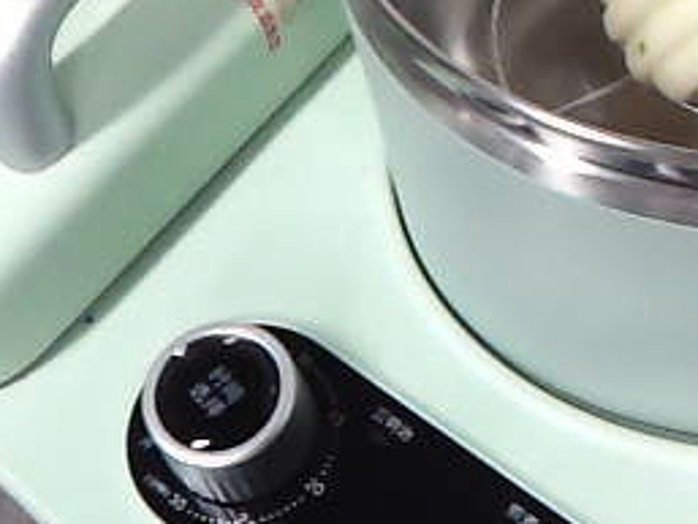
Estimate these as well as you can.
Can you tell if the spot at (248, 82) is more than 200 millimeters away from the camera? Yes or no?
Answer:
yes
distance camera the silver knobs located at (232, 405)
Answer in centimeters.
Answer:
24.5 centimeters
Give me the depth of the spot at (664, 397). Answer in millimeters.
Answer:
239 millimeters
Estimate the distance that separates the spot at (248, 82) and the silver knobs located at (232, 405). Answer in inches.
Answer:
3.3 inches
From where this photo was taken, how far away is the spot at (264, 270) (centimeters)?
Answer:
28.5 centimeters
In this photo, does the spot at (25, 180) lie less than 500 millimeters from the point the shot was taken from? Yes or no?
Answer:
yes
